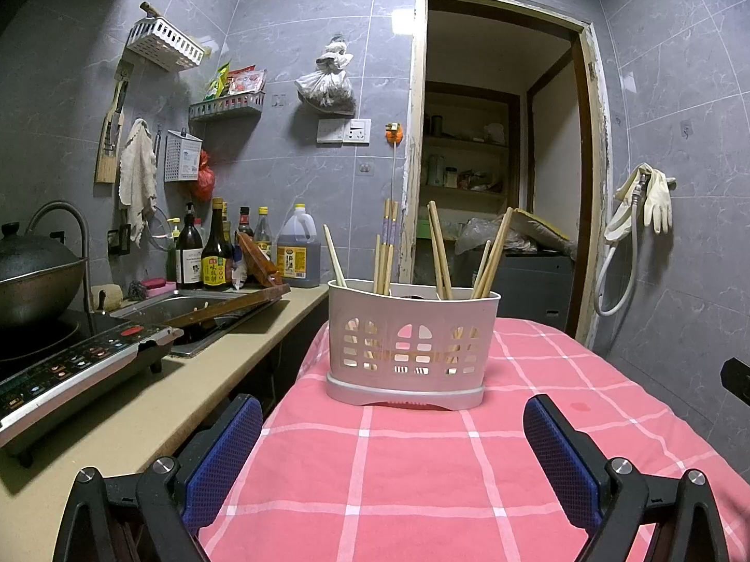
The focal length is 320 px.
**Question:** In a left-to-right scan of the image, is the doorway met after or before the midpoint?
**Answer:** After.

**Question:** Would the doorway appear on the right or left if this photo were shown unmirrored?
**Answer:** Right.

